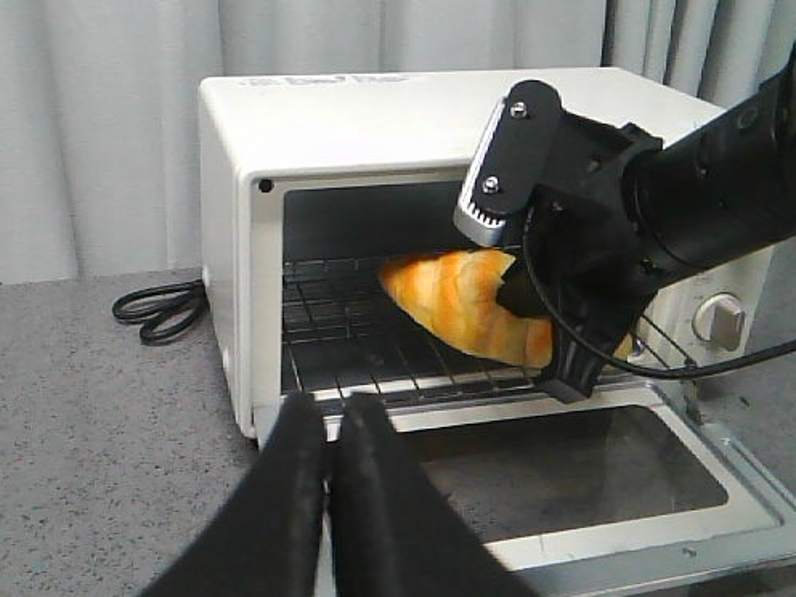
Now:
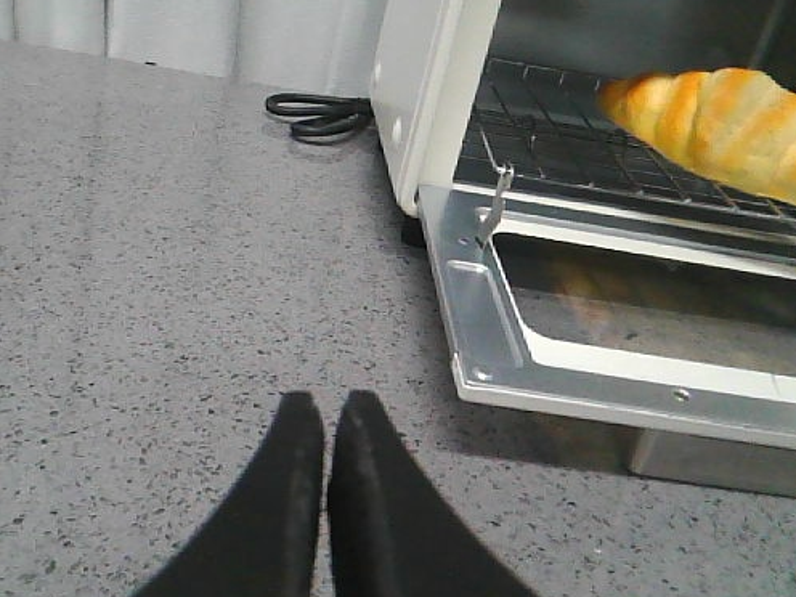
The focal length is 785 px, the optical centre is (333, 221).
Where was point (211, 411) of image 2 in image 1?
out of view
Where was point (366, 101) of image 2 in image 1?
[204, 284]
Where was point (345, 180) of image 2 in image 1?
[196, 383]
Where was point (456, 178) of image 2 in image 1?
[283, 390]
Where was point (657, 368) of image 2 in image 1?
hidden
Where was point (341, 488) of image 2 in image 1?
on the gripper
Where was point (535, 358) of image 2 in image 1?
hidden
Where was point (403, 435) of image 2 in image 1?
out of view
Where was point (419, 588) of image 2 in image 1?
on the gripper
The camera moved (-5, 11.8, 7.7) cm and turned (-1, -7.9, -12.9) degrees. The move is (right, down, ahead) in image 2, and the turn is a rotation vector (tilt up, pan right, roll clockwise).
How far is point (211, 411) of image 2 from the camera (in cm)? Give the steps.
Match in image 1: out of view, so can't triangulate
Depth ≈ 28.6 cm
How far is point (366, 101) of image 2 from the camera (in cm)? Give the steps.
Match in image 1: (204, 284)
Lens distortion: small
Corrected for the turn = (204, 284) rotated by (1, 7.9, 12.9) degrees = (303, 252)
Parallax in y = 252 − 101 = 151 px
Pixels from centre = 252 − 221 = 31 px
Depth = (focal length × move down − pixels from centre × move ahead) ÷ parallax = (785 × 11.8 − 31 × 7.7) ÷ 151 = (9263 − 238.7) ÷ 151 = 9024.3 ÷ 151 = 59.8 cm
